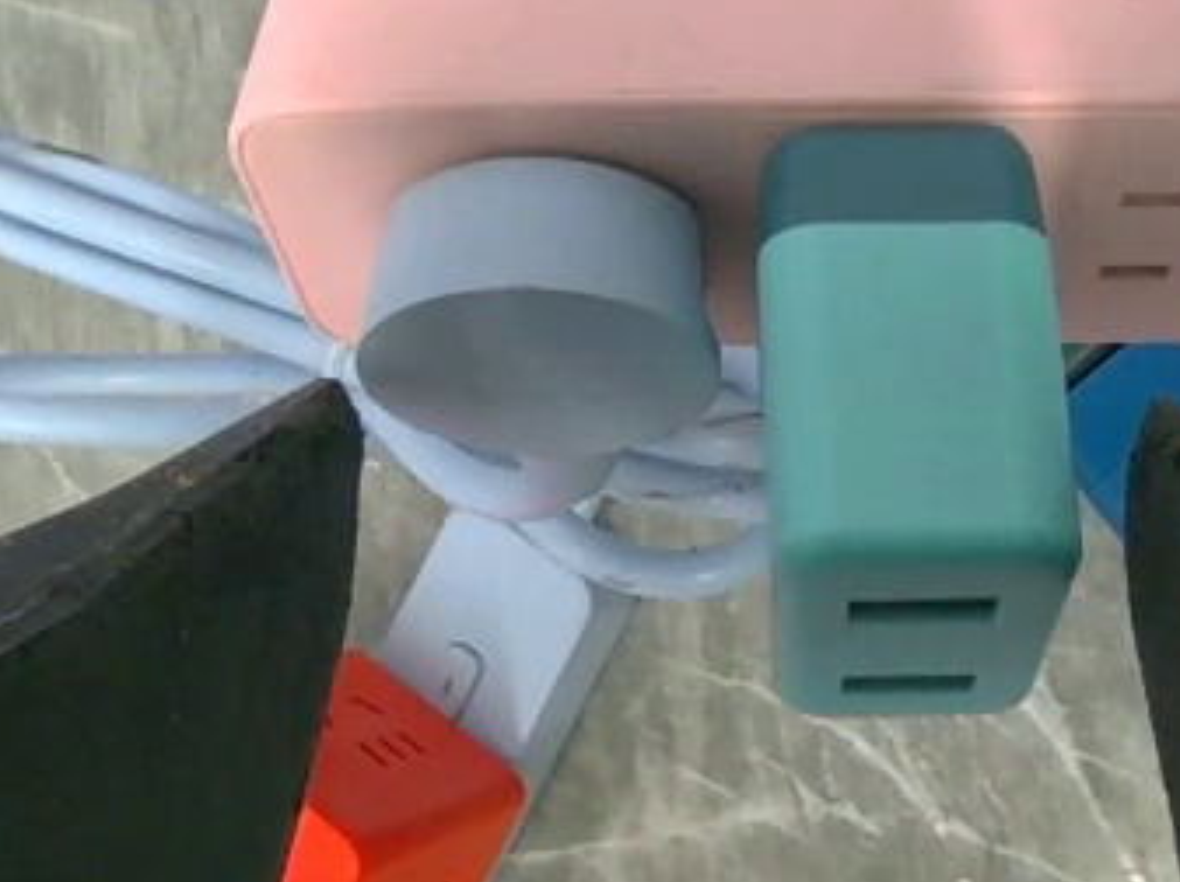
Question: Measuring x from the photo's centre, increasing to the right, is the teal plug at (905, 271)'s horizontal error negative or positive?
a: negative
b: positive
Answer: b

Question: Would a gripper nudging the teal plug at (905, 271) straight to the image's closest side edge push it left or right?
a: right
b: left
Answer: a

